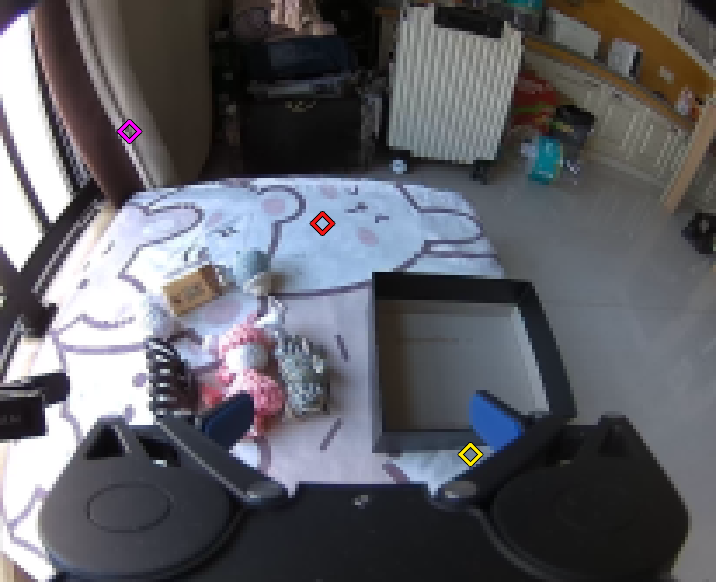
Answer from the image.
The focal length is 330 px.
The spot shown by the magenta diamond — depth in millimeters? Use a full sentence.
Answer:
The image puts the spot shown by the magenta diamond at a depth of 443 mm.
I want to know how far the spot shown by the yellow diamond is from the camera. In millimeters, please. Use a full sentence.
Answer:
From the lens, the spot shown by the yellow diamond is about 308 mm away.
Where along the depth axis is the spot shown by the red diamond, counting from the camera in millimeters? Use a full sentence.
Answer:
Relative to the camera, the spot shown by the red diamond sits at a depth of 518 mm.
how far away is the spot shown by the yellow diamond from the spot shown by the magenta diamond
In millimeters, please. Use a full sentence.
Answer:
The spot shown by the magenta diamond and the spot shown by the yellow diamond sit about 747 mm from each other.
